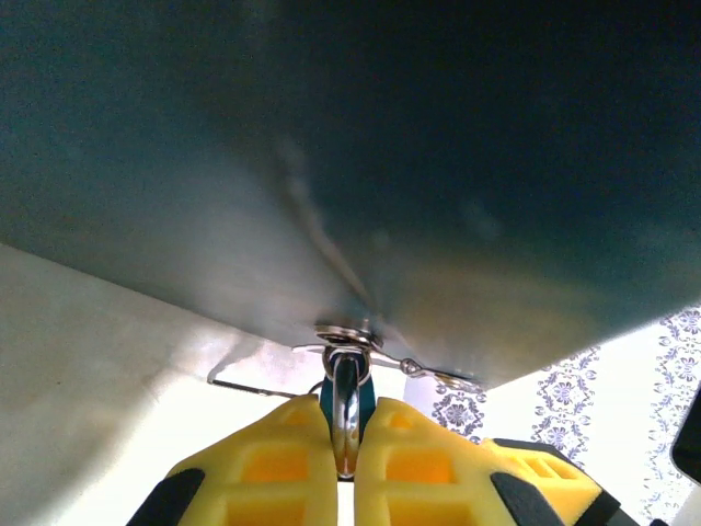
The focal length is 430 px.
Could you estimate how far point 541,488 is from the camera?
14.6 centimetres

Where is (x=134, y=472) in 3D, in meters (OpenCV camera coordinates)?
(-0.047, 0.046, 0.096)

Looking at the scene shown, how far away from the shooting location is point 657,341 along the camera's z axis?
55.0 cm

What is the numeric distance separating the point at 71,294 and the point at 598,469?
2.165ft

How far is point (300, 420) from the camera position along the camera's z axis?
8.0cm

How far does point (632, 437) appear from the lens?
54.5 cm

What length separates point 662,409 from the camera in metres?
0.54

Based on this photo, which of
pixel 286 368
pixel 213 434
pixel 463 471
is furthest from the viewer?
pixel 286 368

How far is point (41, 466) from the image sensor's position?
74mm

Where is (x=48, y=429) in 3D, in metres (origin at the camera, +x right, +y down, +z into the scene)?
(-0.051, 0.028, 0.074)

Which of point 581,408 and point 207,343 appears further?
point 581,408

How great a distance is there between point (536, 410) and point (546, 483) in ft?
1.60

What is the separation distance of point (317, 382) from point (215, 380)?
0.09 metres

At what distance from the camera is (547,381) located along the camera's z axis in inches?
22.85

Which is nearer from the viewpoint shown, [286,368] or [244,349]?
[244,349]

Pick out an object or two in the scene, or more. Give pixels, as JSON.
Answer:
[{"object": "clasp", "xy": [348, 334]}]

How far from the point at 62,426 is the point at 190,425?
4.1 cm

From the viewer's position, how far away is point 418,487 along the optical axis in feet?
0.20
